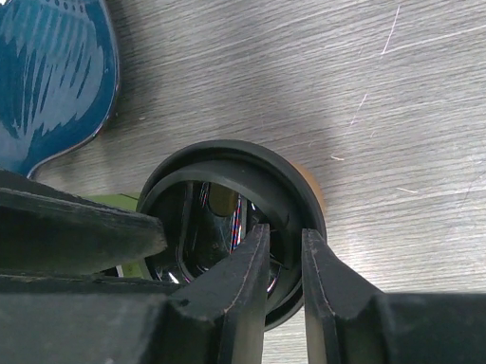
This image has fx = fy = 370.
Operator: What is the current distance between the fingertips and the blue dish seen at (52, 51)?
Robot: It's 23.4 centimeters.
